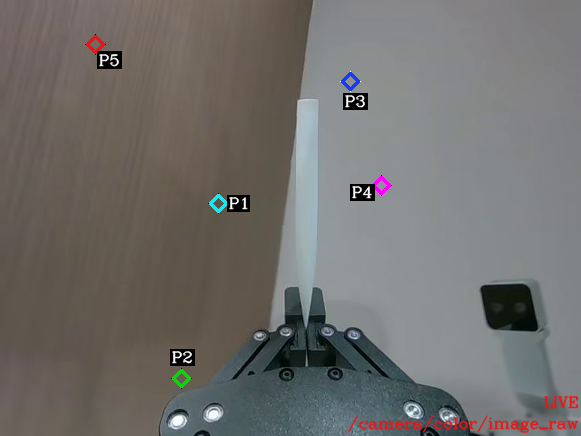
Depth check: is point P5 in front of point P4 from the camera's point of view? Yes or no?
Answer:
Yes
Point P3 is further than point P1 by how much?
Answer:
Approx. 13.0 centimetres
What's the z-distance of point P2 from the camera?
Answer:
Approx. 55.6 centimetres
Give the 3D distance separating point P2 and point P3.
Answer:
Approx. 62.3 centimetres
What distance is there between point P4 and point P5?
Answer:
Approx. 48.5 centimetres
